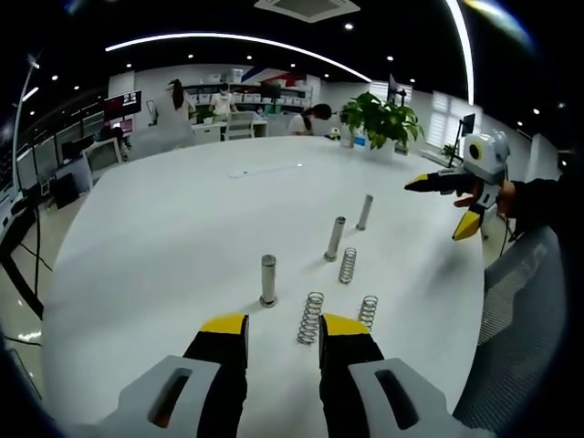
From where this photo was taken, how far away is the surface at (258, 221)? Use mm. roughly 299 mm
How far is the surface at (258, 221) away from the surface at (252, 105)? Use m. roughly 5.854 m
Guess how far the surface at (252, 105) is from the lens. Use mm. roughly 4826 mm
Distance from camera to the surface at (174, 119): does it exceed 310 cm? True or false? false
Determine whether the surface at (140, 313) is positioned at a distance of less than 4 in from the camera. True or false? false
